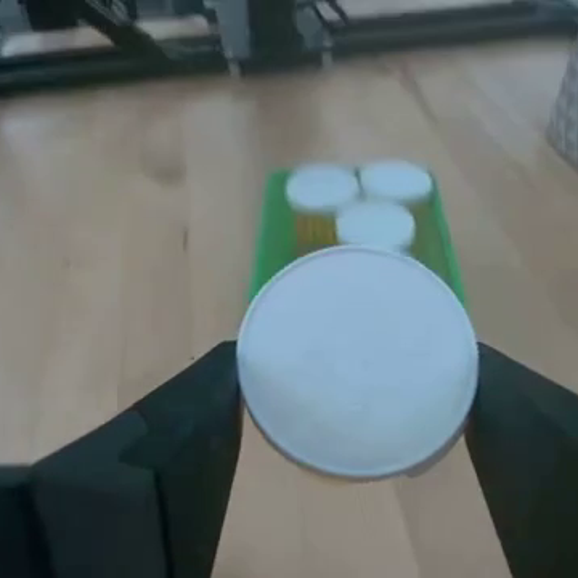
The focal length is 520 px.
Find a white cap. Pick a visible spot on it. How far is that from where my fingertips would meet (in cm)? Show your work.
Where the fingertips would meet: at (345, 376), depth ~ 10.9 cm
White cap: at (355, 347), depth ~ 9.8 cm
Ahead = object depth - fingertip depth = 9.8 - 10.9 = -1.1 cm
Right of the fingertips ~ 0.1 cm
Down from the fingertips ~ -0.7 cm
Distance = sqrt(ahead**2 + right**2 + down**2) = sqrt((-1.1)**2 + 0.1**2 + (-0.7)**2) = 1.3 cm
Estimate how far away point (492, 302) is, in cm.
34.6
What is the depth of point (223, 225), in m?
0.411
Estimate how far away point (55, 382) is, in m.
0.315
